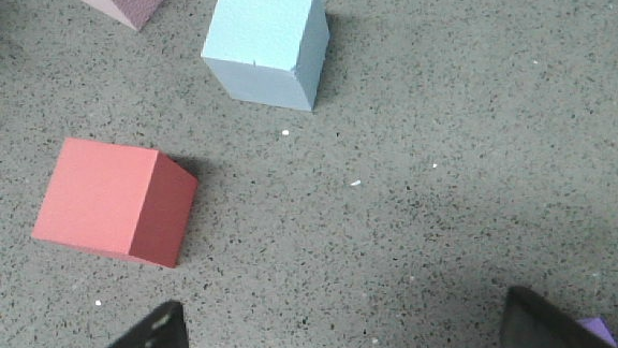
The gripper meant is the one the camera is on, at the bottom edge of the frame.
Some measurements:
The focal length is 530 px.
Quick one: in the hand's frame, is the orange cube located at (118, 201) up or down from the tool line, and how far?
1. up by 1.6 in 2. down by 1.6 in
2.
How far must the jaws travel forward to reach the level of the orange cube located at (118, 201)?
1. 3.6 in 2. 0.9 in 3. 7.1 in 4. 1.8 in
3.
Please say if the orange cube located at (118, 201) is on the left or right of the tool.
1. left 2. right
1.
